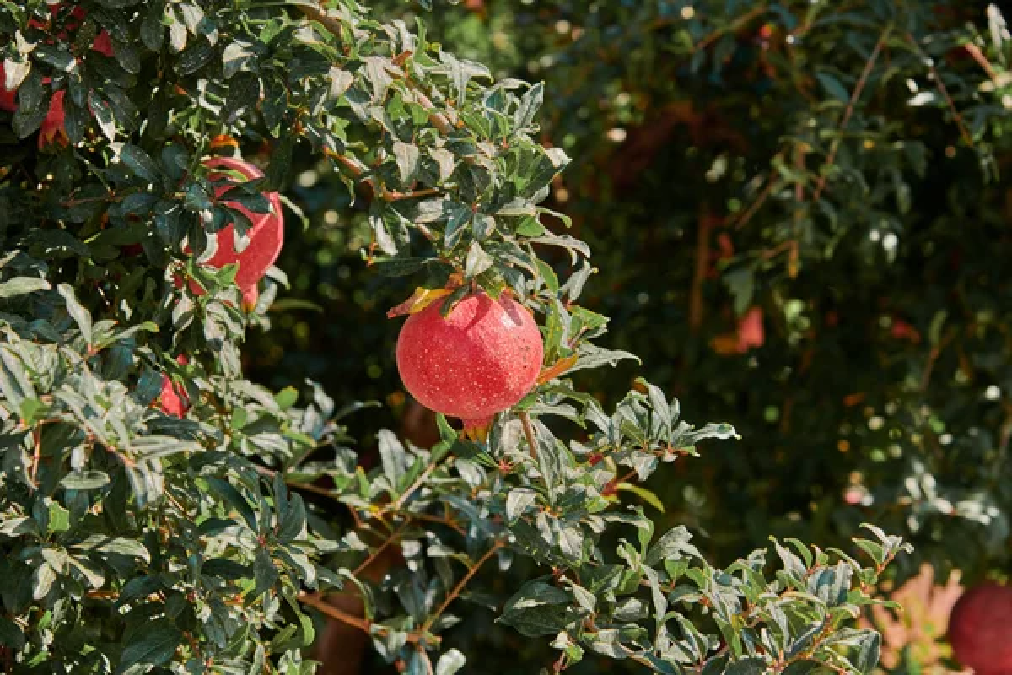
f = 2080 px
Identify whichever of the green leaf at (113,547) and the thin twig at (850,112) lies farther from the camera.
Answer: thin twig
